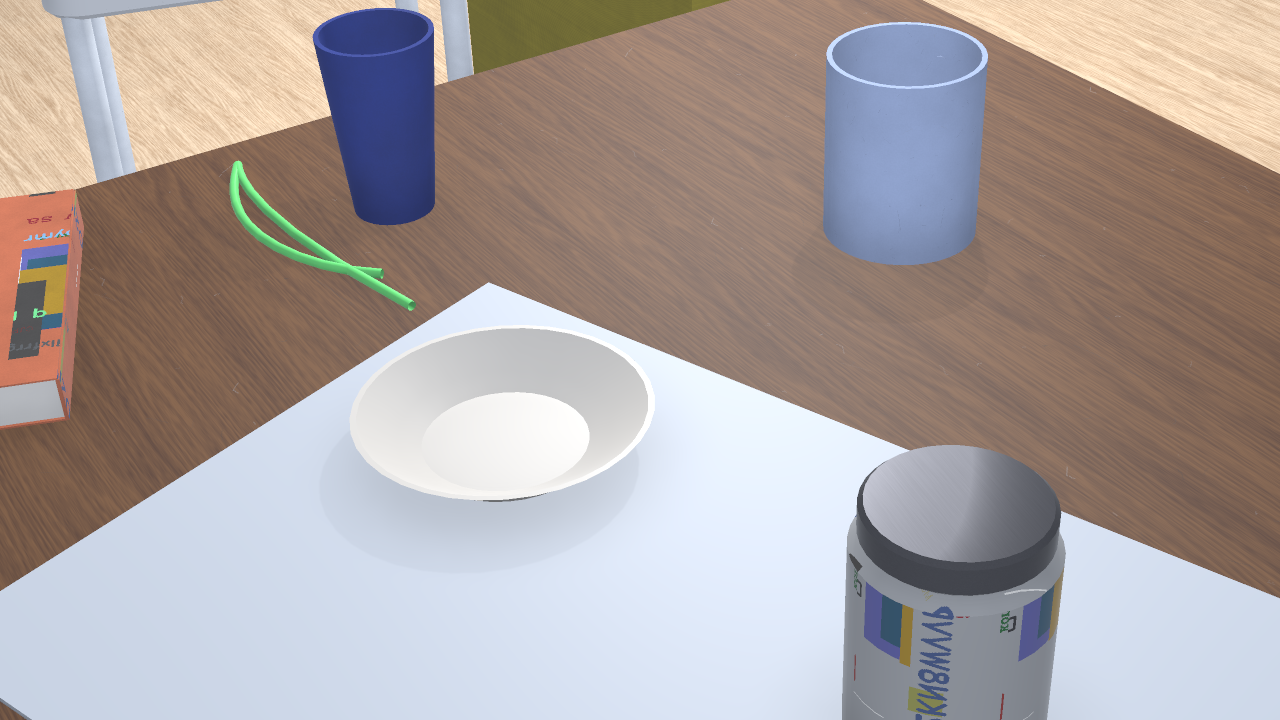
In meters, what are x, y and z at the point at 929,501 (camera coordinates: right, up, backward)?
(0.103, -0.051, -0.669)

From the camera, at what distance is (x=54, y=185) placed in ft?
8.185

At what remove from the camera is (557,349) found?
36.81 inches

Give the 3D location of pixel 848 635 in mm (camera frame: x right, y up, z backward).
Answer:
(77, -102, -694)

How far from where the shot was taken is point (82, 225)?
1.096 meters

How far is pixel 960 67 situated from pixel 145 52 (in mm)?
2060

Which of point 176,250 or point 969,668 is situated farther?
point 176,250

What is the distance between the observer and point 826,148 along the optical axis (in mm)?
1033

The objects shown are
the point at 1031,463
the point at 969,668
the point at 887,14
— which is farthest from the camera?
the point at 887,14

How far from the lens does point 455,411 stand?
3.009 ft

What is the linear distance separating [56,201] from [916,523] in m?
0.618

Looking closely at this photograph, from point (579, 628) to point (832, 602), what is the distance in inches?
4.25

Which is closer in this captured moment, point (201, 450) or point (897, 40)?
point (201, 450)

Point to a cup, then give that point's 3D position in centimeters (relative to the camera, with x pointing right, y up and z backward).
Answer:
(382, 109), at (-14.3, 13.9, -104.1)

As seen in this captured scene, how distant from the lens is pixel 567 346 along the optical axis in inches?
36.78

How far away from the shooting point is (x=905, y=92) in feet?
3.193

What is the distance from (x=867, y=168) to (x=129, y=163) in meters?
1.562

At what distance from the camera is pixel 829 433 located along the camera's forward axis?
897 millimetres
